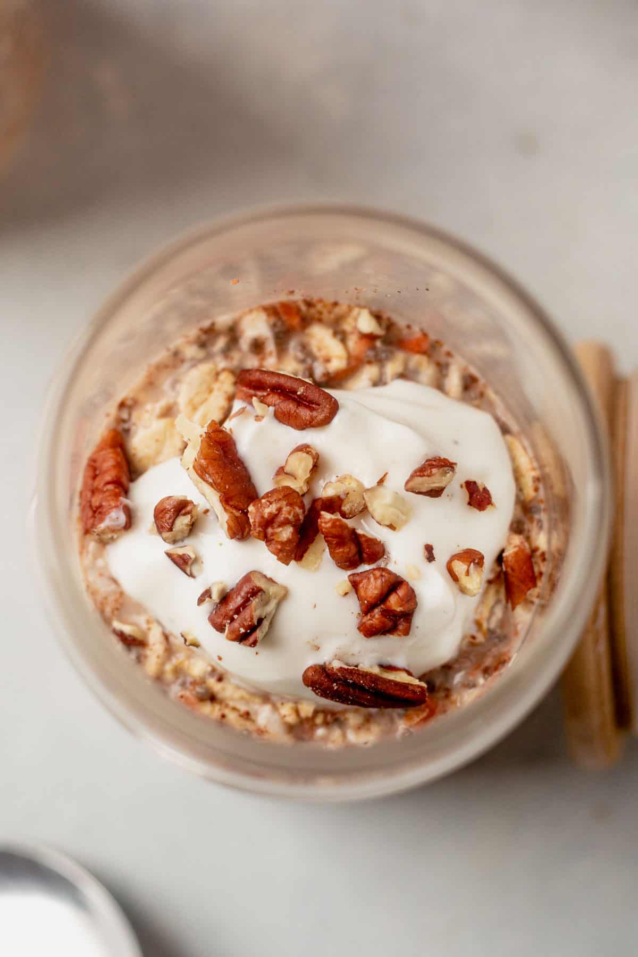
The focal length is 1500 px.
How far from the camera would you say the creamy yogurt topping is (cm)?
About 23.8cm.

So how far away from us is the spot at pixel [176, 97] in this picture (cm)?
About 30.4cm.

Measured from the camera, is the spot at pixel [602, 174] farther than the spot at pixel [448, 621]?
Yes.

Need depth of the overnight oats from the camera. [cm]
About 23.8cm.

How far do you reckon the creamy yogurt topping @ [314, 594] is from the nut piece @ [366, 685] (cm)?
About 1.6cm.

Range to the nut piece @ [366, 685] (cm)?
About 23.7cm.

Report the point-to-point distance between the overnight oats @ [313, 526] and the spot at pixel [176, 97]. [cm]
About 11.1cm.

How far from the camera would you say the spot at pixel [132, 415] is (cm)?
About 26.3cm.

